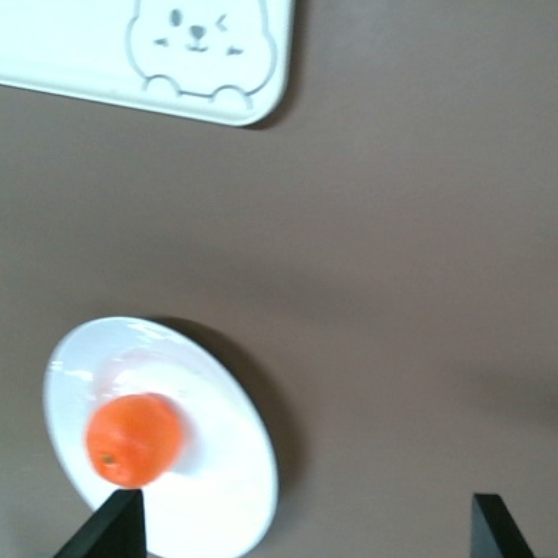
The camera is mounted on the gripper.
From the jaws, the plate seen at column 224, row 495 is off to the left as seen in the photo.
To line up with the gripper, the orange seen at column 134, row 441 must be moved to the right in this image.
